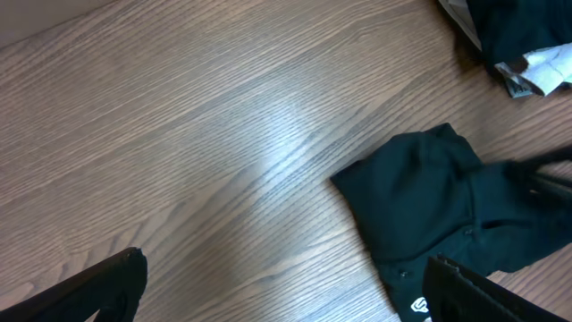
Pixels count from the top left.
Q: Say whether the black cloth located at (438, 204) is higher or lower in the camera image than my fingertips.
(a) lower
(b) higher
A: (b)
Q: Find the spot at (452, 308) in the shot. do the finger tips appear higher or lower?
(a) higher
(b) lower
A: (a)
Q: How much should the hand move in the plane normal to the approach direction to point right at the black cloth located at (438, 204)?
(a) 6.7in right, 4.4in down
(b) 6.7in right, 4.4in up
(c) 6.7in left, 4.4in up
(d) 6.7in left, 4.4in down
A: (a)
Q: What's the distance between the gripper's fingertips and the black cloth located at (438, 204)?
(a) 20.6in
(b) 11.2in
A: (b)
